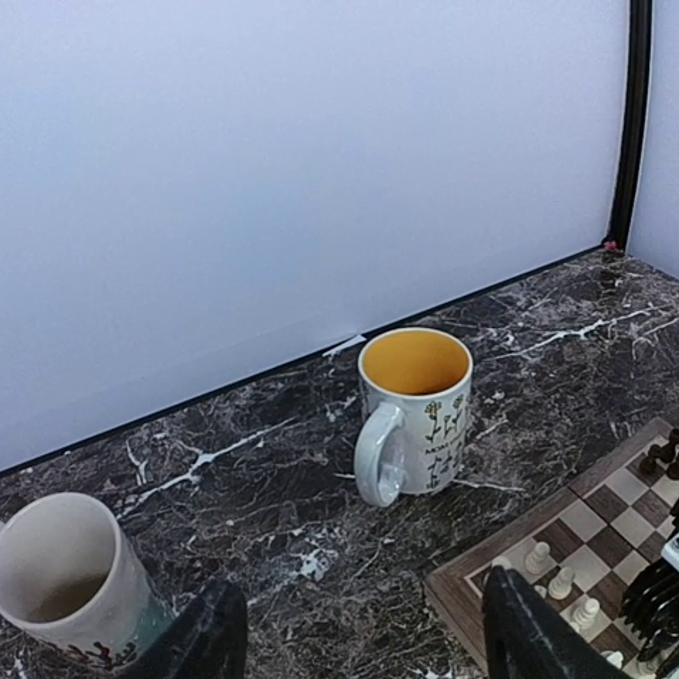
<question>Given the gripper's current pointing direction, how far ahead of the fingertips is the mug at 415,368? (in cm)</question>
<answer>Approx. 30.0 cm</answer>
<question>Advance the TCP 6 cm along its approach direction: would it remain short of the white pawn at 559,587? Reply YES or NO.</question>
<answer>YES</answer>
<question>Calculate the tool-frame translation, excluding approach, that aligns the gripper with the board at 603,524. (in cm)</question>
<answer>19.1 cm to the right; 17.7 cm down</answer>
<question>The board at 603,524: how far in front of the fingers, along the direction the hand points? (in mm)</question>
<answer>Approx. 181 mm</answer>
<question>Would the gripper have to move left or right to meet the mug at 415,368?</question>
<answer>Right</answer>
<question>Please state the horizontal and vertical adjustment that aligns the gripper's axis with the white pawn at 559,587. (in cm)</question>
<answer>13.6 cm to the right; 18.0 cm down</answer>
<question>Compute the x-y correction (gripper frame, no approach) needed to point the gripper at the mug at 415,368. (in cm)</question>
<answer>4.7 cm to the right; 9.9 cm down</answer>
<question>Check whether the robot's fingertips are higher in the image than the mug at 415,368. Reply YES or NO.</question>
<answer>NO</answer>
